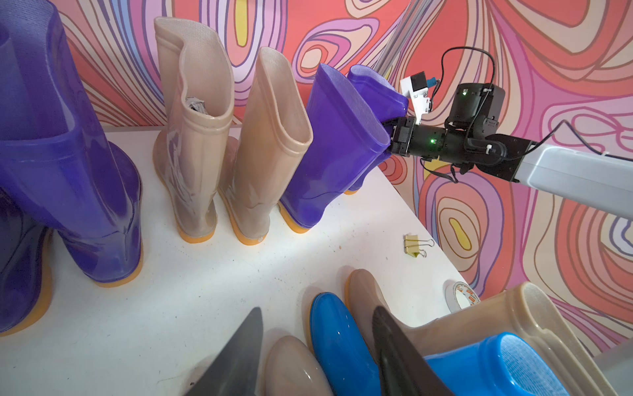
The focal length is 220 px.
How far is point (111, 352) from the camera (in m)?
0.27
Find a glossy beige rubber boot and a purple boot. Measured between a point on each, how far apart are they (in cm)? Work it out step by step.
Glossy beige rubber boot: pixel (192, 134), depth ≈ 19.3 cm
Purple boot: pixel (69, 176), depth ≈ 13.9 cm
Difference in the image plane ≈ 6.1 cm
Depth difference = 19.3 − 13.9 = 5.4 cm
Straight-line distance = √(difference in the image plane² + depth difference²) = √(6.1² + 5.4²) = 8.1 cm
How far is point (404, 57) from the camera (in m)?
0.69
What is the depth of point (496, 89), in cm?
35.5
